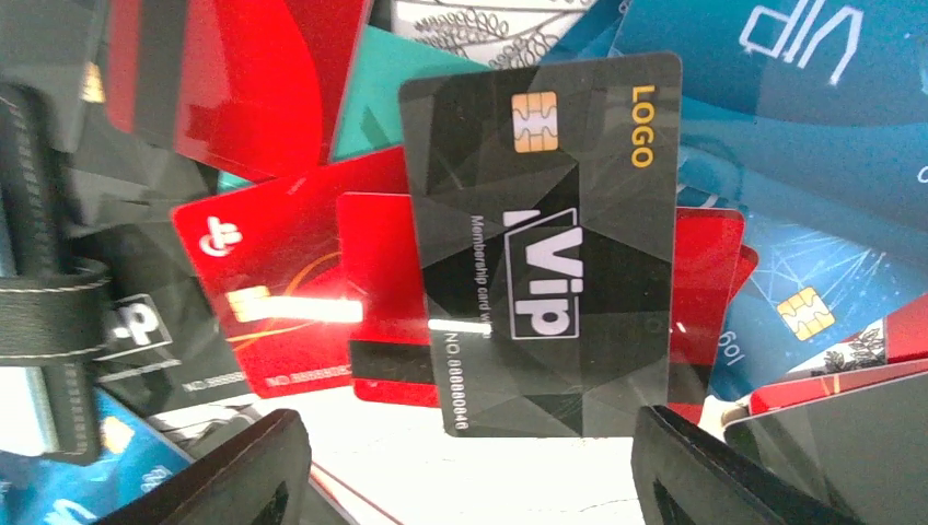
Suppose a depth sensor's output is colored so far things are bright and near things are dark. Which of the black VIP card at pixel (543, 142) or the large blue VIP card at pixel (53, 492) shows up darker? the black VIP card
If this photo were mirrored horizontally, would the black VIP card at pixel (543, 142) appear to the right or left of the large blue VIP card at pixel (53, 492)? left
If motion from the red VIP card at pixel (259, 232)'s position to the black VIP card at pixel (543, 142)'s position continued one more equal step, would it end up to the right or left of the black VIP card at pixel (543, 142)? right
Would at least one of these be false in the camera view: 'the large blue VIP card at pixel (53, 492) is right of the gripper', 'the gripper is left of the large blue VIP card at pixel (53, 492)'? yes
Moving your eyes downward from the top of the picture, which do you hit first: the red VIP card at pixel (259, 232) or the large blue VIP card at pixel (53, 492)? the red VIP card
